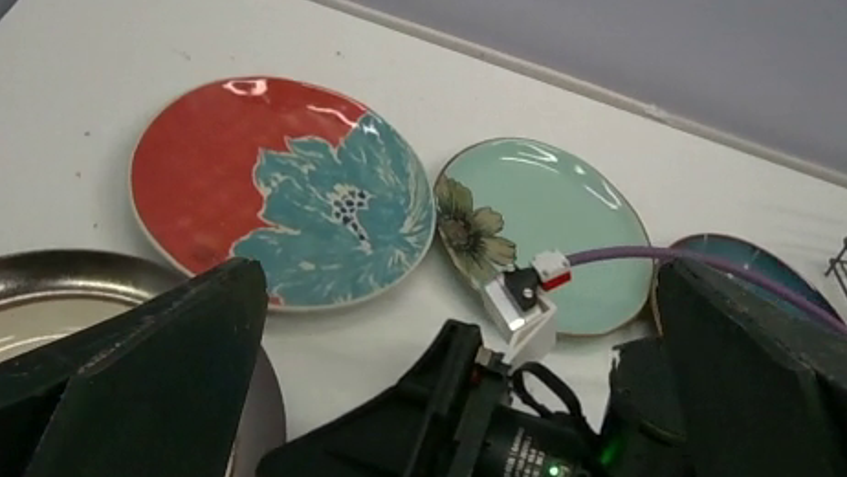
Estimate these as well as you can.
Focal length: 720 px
(1) Would shoving the red-and-blue floral plate at x=264, y=193 rightward bring it closer to the middle of the picture?
Solution: yes
(2) Where would you grab the grey-brown plate at x=8, y=312, its right or left side, to pull it out toward the nearest side edge of the image?
Solution: left
